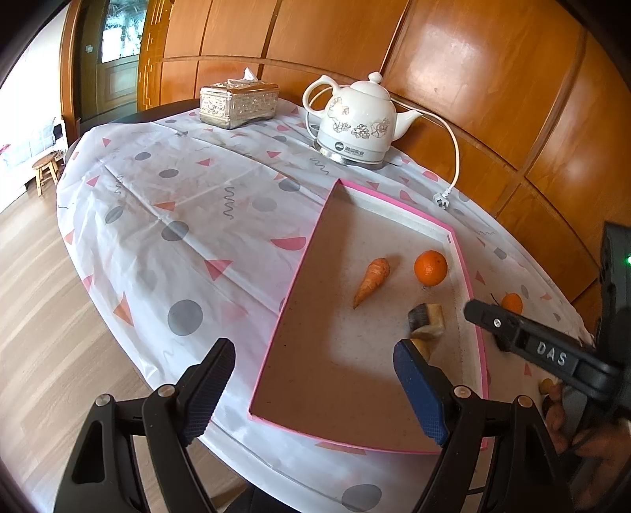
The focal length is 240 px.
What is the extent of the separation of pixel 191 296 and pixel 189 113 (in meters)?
0.588

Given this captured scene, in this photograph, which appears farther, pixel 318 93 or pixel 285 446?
pixel 318 93

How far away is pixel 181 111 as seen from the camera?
0.491 meters

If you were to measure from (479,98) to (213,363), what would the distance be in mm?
612

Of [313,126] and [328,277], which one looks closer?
[328,277]

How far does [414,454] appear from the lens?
0.139 m

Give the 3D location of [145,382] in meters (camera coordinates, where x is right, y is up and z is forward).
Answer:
(-0.150, -0.097, 0.162)

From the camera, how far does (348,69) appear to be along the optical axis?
1.436 feet

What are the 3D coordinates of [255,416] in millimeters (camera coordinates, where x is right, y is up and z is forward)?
(-31, -76, 112)

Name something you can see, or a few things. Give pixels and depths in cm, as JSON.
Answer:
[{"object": "white kettle", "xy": [355, 118], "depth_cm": 36.1}, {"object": "round table", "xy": [157, 220], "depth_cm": 22.4}, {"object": "silver tissue box", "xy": [238, 105], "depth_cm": 41.3}]

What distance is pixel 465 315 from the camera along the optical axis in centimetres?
17.1

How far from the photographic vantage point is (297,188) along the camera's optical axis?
326 mm

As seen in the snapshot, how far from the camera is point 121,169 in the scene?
0.272 metres

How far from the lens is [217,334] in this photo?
17.0 centimetres

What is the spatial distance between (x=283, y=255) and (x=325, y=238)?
54 mm

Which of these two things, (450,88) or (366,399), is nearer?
(366,399)

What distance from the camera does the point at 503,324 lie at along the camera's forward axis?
128mm

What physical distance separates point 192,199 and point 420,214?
0.307 metres
